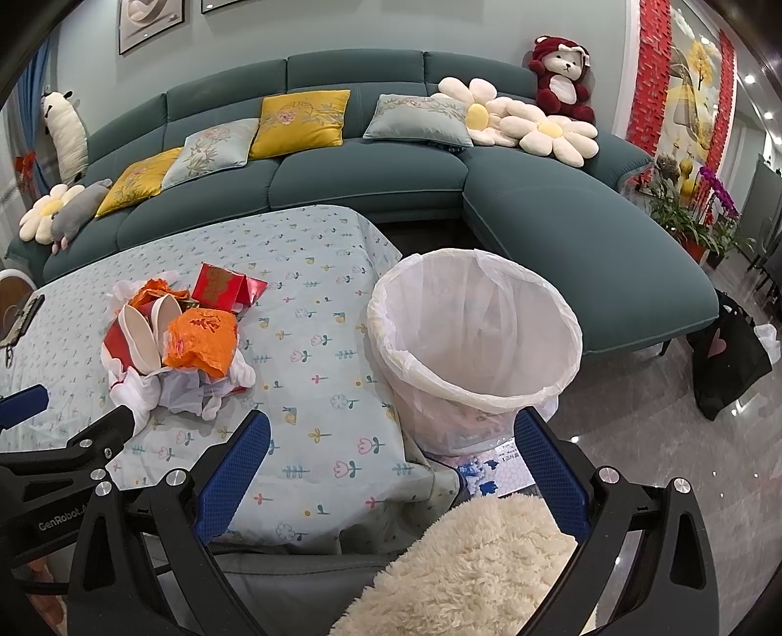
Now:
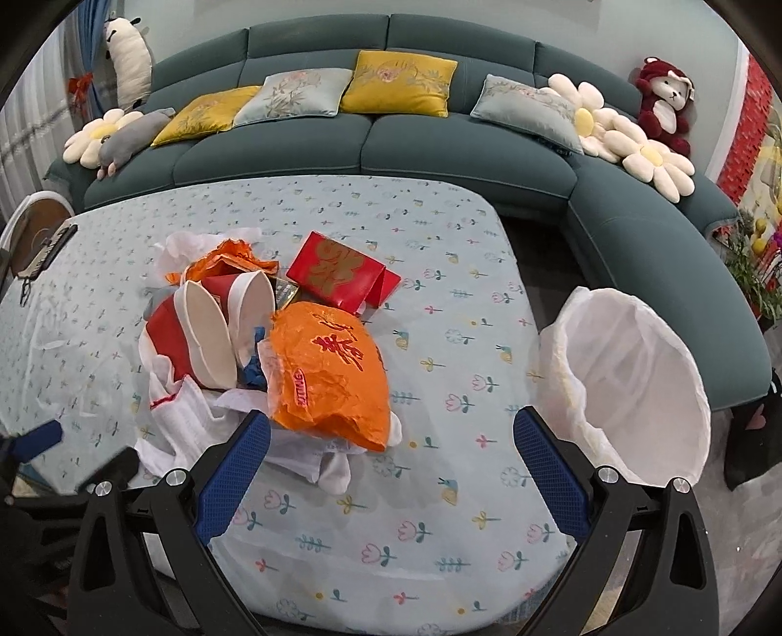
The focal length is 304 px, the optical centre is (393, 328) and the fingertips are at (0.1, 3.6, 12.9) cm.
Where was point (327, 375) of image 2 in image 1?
[192, 336]
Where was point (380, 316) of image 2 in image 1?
[251, 311]
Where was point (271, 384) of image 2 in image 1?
[166, 349]
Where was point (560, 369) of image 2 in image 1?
[373, 315]
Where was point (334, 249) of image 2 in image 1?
[215, 271]
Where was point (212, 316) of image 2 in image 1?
[142, 327]
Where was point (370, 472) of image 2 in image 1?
[238, 408]
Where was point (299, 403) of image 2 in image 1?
[176, 352]
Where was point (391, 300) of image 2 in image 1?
[260, 299]
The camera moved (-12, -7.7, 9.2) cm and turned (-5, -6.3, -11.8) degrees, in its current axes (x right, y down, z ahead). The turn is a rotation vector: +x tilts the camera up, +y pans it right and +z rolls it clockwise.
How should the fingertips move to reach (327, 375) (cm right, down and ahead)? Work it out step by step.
In image 1: (192, 336)
Lens distortion: too large to triangulate
Depth ≈ 16.5 cm
Right of the camera = (x - centre x) * depth / focal length = (327 - 393) * 16.5 / 304 = -3.6 cm
Down from the camera = (y - centre y) * depth / focal length = (375 - 328) * 16.5 / 304 = 2.6 cm
From the fingertips = (right, down, depth) - fingertips = (-3.6, 2.6, 16.5) - (0.1, 3.6, 12.9) = (-3.7, -1.0, 3.6) cm
Would closing now pinch that exact spot? no
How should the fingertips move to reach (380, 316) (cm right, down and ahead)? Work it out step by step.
In image 1: (251, 311)
Lens distortion: too large to triangulate
Depth ≈ 28.8 cm
Right of the camera = (x - centre x) * depth / focal length = (380 - 393) * 28.8 / 304 = -1.2 cm
Down from the camera = (y - centre y) * depth / focal length = (316 - 328) * 28.8 / 304 = -1.1 cm
From the fingertips = (right, down, depth) - fingertips = (-1.2, -1.1, 28.8) - (0.1, 3.6, 12.9) = (-1.3, -4.7, 15.9) cm
Would closing now pinch that exact spot? no
